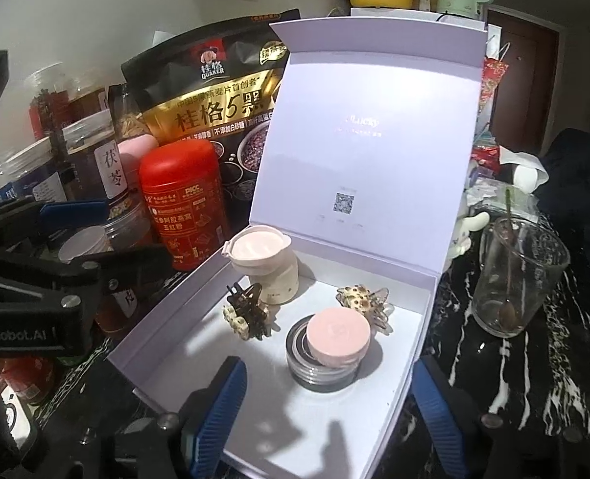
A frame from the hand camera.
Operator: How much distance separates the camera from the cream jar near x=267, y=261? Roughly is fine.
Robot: 0.28 m
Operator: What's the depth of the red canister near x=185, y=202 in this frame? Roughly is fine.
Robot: 0.33 m
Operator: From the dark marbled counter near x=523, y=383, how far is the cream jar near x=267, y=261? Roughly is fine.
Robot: 0.28 m
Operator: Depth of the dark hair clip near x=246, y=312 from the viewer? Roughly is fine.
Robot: 0.28 m
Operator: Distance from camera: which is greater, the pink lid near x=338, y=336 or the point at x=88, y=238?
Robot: The point at x=88, y=238
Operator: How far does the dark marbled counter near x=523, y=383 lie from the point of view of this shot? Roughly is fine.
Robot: 0.21 m
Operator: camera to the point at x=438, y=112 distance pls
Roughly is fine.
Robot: 0.25 m
